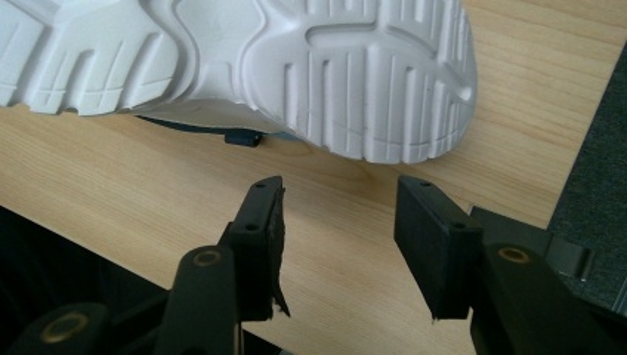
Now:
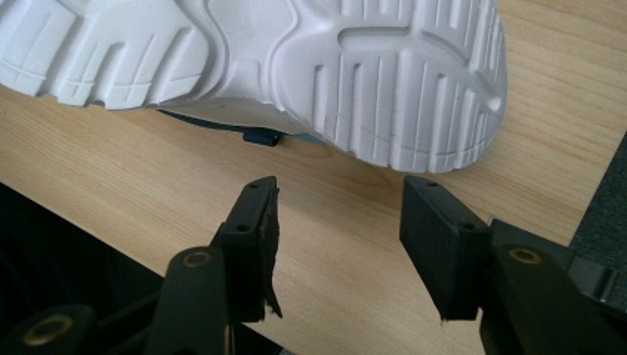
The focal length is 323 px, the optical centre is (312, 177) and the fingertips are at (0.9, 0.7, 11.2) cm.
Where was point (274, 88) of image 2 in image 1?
[245, 87]
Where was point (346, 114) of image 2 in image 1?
[318, 110]
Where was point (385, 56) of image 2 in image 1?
[353, 52]
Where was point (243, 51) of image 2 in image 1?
[213, 53]
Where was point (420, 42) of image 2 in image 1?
[387, 36]
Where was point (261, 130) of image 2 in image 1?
[240, 131]
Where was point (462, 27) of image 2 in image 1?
[427, 20]
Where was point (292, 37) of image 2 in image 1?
[260, 38]
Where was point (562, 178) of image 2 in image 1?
[537, 163]
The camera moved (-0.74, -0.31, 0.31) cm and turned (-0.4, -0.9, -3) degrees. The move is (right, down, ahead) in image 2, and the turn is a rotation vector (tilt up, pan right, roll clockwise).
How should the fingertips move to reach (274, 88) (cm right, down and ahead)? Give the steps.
Same point in image 1: (245, 87)
Lens distortion: small
With the camera's turn undone = (245, 87) rotated by (0.4, 0.9, 3) degrees = (255, 82)
Disparity in x = 255 - 274 = -19 px
Pixels from centre = 255 - 312 = -57 px
Depth = (focal length * move right - pixels from centre * move ahead) / disparity = (323 * (-0.74) - (-57) * 0.31) / (-19) = (-239.02 - (-17.67)) / (-19) = -221.35 / (-19) = 11.7 cm
Right of the camera = (x - centre x) * depth / focal length = (274 - 312) * 11.7 / 323 = -1.4 cm
Down from the camera = (y - centre y) * depth / focal length = (88 - 177) * 11.7 / 323 = -3.2 cm
Offset = (right, down, depth) - fingertips = (-1.4, -3.2, 11.7) - (0.9, 0.7, 11.2) = (-2.3, -3.9, 0.5) cm
If I closed now, would that point be between the fingertips? no
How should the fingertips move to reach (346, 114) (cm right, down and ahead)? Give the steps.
Same point in image 1: (318, 110)
Lens distortion: small
With the camera's turn undone = (318, 110) rotated by (0.4, 0.9, 3) degrees = (327, 108)
Disparity in x = 327 - 346 = -19 px
Pixels from centre = 327 - 312 = 15 px
Depth = (focal length * move right - pixels from centre * move ahead) / disparity = (323 * (-0.74) - 15 * 0.31) / (-19) = (-239.02 - 4.65) / (-19) = -243.67 / (-19) = 12.8 cm
Right of the camera = (x - centre x) * depth / focal length = (346 - 312) * 12.8 / 323 = 1.3 cm
Down from the camera = (y - centre y) * depth / focal length = (114 - 177) * 12.8 / 323 = -2.5 cm
Offset = (right, down, depth) - fingertips = (1.3, -2.5, 12.8) - (0.9, 0.7, 11.2) = (0.4, -3.2, 1.6) cm
If I closed now, would that point be between the fingertips? no
